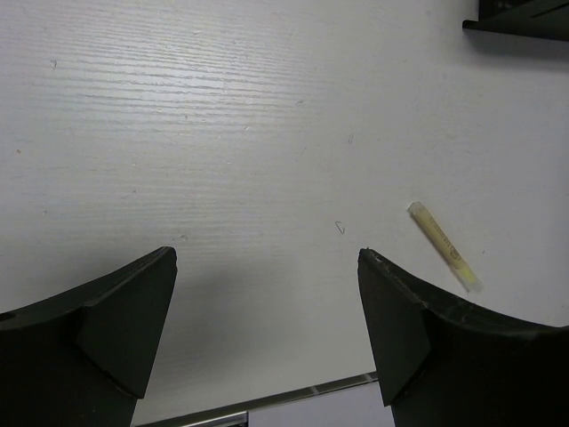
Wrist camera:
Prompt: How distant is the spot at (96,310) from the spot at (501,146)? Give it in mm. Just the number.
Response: 364

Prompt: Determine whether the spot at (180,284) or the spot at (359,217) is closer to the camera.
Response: spot at (180,284)

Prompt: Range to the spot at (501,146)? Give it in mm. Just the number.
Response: 327

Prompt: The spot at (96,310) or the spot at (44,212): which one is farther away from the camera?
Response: spot at (44,212)

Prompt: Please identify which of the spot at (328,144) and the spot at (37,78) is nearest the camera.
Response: spot at (37,78)

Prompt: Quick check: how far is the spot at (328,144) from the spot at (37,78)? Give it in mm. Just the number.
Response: 187

